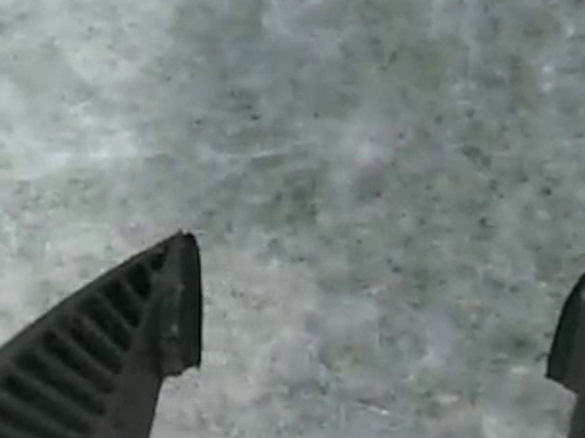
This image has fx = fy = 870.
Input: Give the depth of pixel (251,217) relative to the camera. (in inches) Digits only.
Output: 5.3
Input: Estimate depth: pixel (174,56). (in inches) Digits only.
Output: 5.1
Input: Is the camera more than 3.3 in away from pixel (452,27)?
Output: yes
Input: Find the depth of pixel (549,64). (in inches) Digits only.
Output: 5.1
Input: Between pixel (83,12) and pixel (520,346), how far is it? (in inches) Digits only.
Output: 3.3
